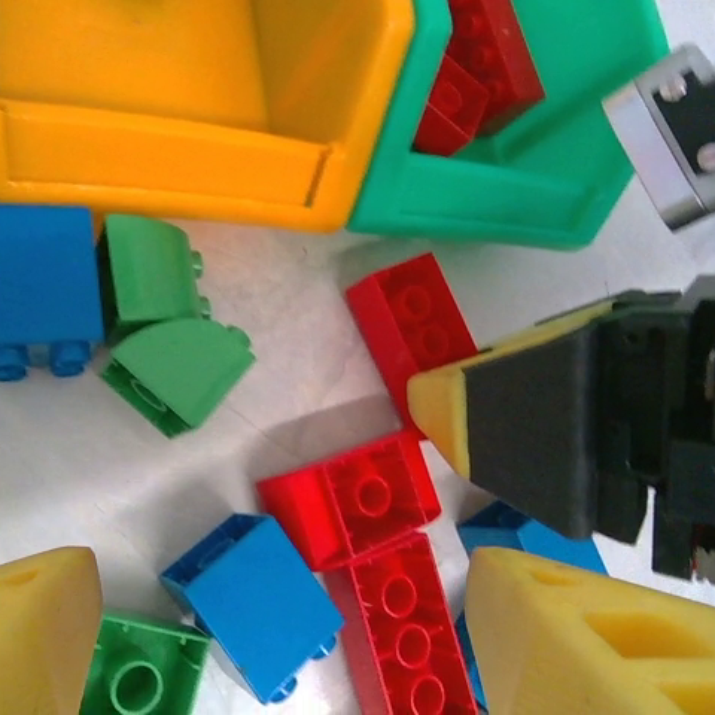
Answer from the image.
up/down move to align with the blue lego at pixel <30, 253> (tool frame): 3.0 cm up
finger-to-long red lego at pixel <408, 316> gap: 14.1 cm
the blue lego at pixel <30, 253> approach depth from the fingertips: 8.2 cm
